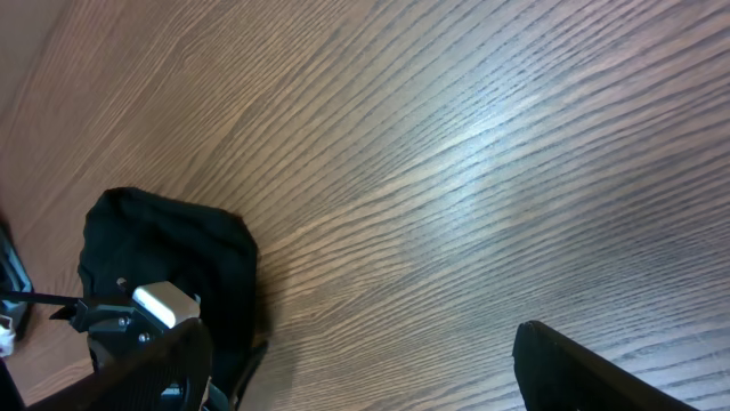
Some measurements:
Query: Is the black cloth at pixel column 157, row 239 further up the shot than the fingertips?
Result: Yes
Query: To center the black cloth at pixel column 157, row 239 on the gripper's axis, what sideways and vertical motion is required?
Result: Left by 8.3 inches; down by 4.7 inches
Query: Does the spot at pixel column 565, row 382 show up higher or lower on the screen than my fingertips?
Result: Lower
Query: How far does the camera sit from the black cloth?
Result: 15.0 inches
